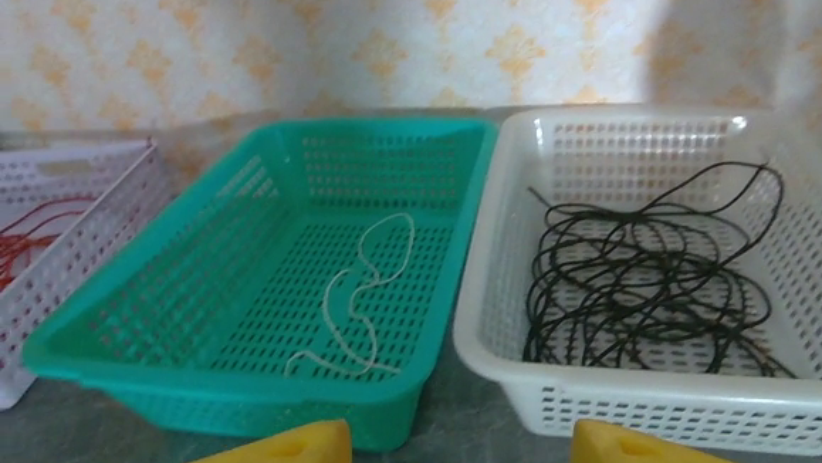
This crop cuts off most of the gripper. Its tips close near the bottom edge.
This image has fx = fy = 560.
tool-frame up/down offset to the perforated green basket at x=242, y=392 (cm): down 12.9
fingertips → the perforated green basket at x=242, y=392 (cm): 23.6
